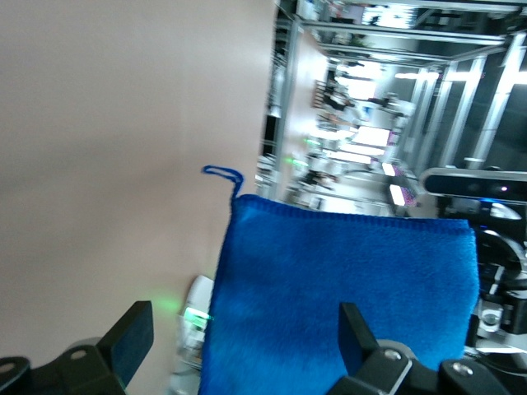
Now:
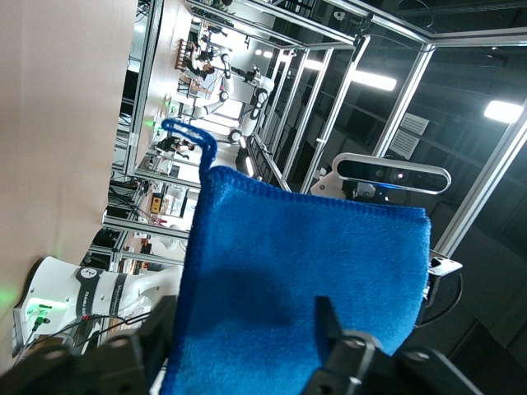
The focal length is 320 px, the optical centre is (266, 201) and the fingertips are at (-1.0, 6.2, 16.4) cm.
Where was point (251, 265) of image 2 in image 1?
[273, 270]
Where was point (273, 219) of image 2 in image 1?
[294, 233]
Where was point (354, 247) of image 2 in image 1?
[375, 258]
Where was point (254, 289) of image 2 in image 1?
[275, 290]
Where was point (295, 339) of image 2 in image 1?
[308, 335]
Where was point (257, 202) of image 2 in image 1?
[279, 220]
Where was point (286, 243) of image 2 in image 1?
[305, 254]
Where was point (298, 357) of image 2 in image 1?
[311, 351]
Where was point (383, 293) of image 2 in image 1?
[413, 304]
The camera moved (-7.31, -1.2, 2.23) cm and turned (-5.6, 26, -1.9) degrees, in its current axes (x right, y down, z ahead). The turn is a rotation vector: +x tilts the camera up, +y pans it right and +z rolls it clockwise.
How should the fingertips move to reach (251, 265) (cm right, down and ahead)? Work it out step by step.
In image 1: (273, 270)
Lens distortion: small
Without the rotation = (273, 270) rotated by (5.6, -26, 1.9) degrees = (118, 240)
Shift in x = 118 - 251 = -133 px
Pixels from centre = 118 - 266 = -148 px
Depth = (focal length * move right - pixels from centre * move ahead) / shift = (320 * (-7.31) - (-148) * 2.23) / (-133) = (-2339.2 - (-330.04)) / (-133) = -2009.16 / (-133) = 15.1 cm
Right of the camera = (x - centre x) * depth / focal length = (251 - 266) * 15.1 / 320 = -0.7 cm
Down from the camera = (y - centre y) * depth / focal length = (265 - 201) * 15.1 / 320 = 3.0 cm
From the fingertips = (right, down, depth) - fingertips = (-0.7, 3.0, 15.1) - (-1.0, 6.2, 16.4) = (0.3, -3.2, -1.3) cm
If I closed now, would that point be between the fingertips? no
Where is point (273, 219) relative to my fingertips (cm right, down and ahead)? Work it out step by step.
In image 1: (294, 233)
Lens distortion: small
Without the rotation = (294, 233) rotated by (5.6, -26, 1.9) degrees = (143, 201)
Shift in x = 143 - 273 = -130 px
Pixels from centre = 143 - 266 = -123 px
Depth = (focal length * move right - pixels from centre * move ahead) / shift = (320 * (-7.31) - (-123) * 2.23) / (-130) = (-2339.2 - (-274.29)) / (-130) = -2064.91 / (-130) = 15.9 cm
Right of the camera = (x - centre x) * depth / focal length = (273 - 266) * 15.9 / 320 = 0.3 cm
Down from the camera = (y - centre y) * depth / focal length = (219 - 201) * 15.9 / 320 = 0.9 cm
From the fingertips = (right, down, depth) - fingertips = (0.3, 0.9, 15.9) - (-1.0, 6.2, 16.4) = (1.3, -5.3, -0.5) cm
If I closed now, would that point be between the fingertips? no
